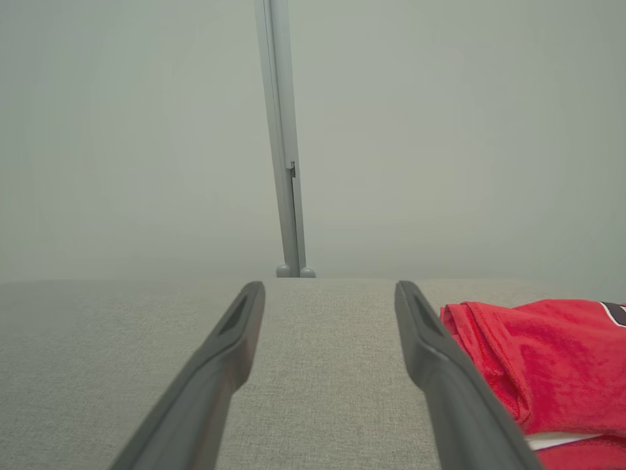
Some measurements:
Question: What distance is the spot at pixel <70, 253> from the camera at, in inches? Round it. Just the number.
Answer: 36

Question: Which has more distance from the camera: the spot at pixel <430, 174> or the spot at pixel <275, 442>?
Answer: spot at pixel <430, 174>

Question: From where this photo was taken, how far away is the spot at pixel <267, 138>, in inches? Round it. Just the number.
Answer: 29

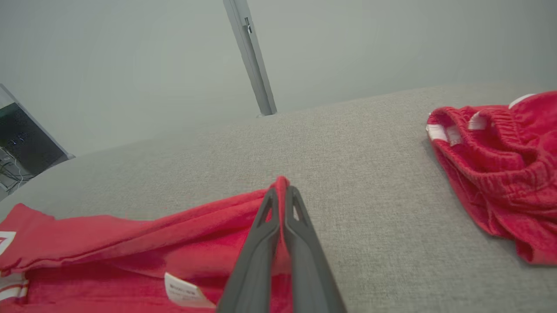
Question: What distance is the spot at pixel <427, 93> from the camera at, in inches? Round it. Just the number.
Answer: 12

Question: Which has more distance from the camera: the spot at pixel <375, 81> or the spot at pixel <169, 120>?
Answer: spot at pixel <169, 120>

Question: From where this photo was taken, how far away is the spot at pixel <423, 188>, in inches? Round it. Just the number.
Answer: 7

